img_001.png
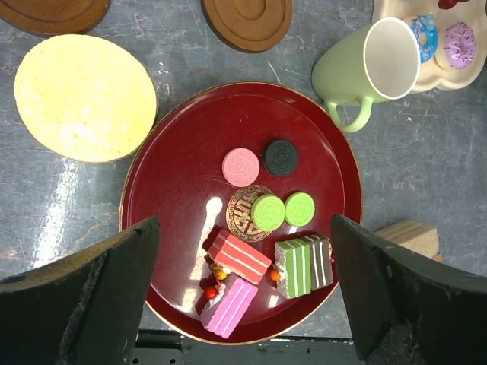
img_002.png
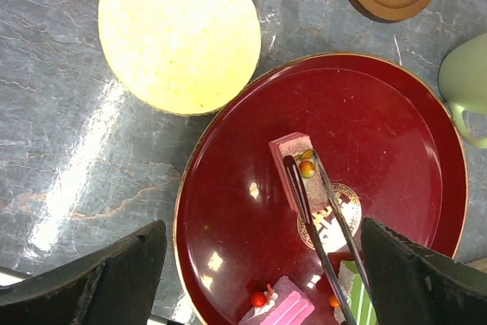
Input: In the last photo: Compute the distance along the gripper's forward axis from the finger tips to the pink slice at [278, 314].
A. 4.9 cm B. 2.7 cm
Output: B
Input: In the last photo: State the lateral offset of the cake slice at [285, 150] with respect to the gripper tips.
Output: Right by 1.7 cm
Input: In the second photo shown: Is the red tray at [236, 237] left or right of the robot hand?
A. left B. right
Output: A
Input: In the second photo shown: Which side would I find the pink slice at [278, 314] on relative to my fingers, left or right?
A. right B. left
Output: A
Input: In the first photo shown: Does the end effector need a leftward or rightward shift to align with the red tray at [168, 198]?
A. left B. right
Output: A
